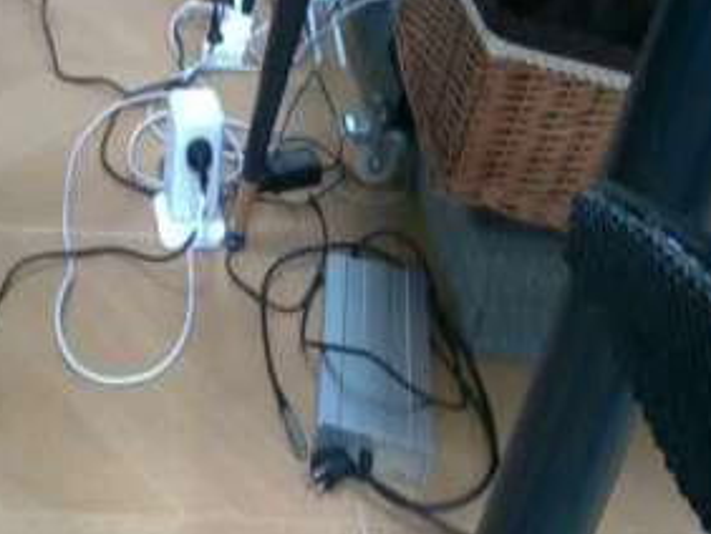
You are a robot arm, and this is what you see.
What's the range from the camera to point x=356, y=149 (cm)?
136.5 cm
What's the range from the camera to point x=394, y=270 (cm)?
117.0 cm
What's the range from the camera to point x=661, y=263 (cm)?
11.4 cm
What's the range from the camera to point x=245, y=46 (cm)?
156.8 cm
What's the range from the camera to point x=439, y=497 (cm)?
99.6 cm
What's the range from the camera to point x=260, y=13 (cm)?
167.5 cm
